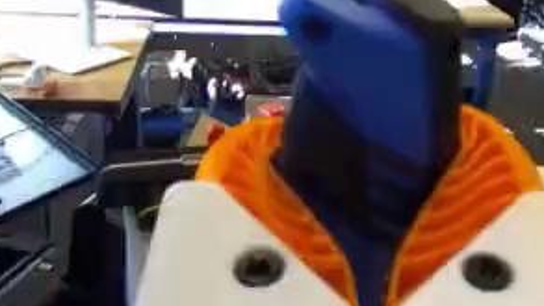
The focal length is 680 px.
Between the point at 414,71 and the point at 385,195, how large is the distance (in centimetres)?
2.2

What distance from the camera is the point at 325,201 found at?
0.12m

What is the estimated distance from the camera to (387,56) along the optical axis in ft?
0.38

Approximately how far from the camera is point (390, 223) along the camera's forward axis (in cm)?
11.9

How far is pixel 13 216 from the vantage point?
31.29 inches

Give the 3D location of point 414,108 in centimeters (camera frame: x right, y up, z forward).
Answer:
(2.5, 0.8, 11.5)

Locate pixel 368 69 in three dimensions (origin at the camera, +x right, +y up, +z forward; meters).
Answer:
(0.017, 0.014, 0.116)

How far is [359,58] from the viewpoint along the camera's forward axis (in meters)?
0.12

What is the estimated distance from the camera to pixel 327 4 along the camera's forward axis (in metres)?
0.12

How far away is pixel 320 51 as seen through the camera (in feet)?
0.39

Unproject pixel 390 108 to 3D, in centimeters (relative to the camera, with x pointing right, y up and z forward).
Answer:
(2.1, 0.8, 11.6)

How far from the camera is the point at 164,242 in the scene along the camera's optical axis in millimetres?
93

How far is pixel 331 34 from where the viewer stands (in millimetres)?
118
